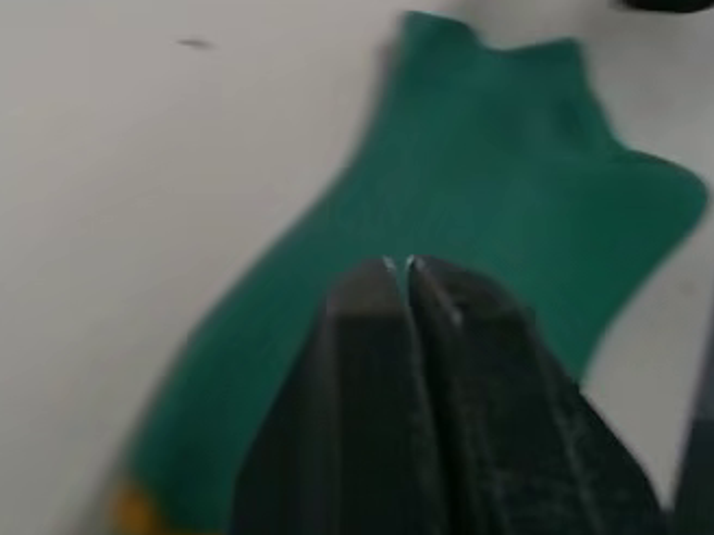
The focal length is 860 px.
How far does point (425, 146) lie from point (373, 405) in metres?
0.175

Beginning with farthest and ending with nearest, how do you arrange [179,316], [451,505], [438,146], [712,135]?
[712,135]
[438,146]
[179,316]
[451,505]

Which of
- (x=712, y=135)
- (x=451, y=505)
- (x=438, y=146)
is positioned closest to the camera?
(x=451, y=505)

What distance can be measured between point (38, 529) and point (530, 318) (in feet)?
0.351

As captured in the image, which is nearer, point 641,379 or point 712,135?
point 641,379

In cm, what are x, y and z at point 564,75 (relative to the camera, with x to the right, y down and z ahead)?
(6.8, -6.4, 28.3)

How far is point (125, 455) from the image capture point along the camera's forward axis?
161 mm

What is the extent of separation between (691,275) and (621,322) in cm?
3.6

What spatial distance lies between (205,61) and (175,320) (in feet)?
0.272

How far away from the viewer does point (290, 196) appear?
21.5 cm

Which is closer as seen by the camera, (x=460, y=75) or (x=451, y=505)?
(x=451, y=505)

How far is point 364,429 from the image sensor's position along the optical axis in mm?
65

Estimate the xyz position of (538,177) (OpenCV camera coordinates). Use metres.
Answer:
(0.051, -0.026, 0.244)

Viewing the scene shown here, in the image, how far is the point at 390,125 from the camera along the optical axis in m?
0.236

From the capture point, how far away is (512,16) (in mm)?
297

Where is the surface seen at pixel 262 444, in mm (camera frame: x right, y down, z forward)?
(-8, 15, 73)

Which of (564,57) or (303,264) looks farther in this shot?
(564,57)

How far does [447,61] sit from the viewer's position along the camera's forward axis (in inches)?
10.34

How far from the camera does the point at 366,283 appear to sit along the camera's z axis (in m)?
0.085

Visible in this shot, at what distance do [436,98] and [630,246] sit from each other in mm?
69

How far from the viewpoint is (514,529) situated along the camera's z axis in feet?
0.194

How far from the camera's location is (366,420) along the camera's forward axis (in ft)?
0.216
